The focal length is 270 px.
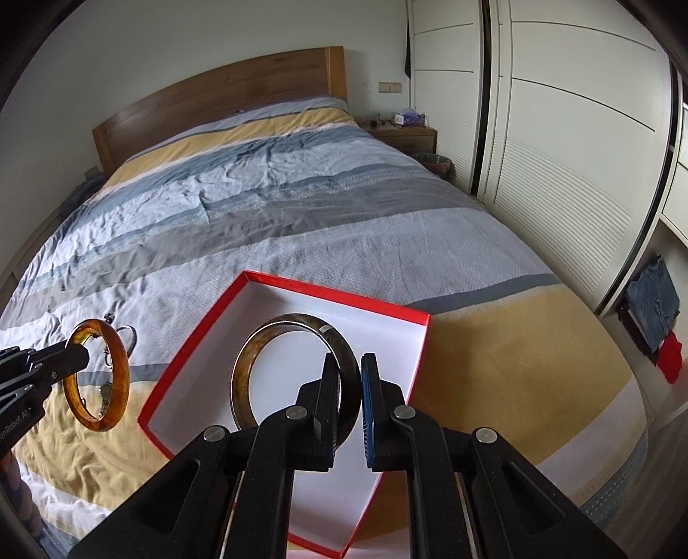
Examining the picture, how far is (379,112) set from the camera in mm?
1588

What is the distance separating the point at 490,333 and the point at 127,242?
74.0cm

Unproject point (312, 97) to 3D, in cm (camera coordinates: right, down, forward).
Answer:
(-22.3, -116.3, 125.6)

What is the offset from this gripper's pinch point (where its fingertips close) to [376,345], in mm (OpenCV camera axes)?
(23, 13, 117)

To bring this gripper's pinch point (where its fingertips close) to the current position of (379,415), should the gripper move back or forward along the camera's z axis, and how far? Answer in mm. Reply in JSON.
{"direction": "back", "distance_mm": 50}

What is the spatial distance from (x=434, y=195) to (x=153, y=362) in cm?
52.5

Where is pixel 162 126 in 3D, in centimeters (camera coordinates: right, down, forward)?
(-124.6, -110.7, 116.4)

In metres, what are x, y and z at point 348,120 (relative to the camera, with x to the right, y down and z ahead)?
(-0.009, -0.889, 1.159)

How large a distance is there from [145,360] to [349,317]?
0.254 metres

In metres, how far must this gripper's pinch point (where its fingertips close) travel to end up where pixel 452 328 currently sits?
0.158

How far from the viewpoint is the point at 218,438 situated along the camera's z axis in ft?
0.205

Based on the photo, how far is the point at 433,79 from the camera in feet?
3.931

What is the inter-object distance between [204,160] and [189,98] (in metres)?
0.842

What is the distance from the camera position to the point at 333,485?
0.535 ft

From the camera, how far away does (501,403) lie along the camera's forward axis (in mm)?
190

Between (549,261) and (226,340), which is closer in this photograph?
(226,340)

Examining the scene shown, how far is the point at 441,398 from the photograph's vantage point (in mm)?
202

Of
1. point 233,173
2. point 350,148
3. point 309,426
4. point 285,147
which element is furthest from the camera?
point 285,147

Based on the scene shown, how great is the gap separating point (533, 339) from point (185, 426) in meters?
0.364

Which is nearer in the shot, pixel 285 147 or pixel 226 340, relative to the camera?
pixel 226 340

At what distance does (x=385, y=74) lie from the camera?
138.2cm

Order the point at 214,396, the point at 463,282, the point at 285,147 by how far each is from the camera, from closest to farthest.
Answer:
the point at 214,396
the point at 463,282
the point at 285,147

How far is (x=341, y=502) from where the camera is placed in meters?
0.153

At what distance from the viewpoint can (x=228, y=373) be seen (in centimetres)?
23.5

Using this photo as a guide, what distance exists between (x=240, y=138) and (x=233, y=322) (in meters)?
1.191

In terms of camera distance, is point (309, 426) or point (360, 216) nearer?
point (309, 426)

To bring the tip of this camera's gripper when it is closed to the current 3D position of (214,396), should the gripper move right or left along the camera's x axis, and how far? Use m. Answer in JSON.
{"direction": "left", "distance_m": 0.132}
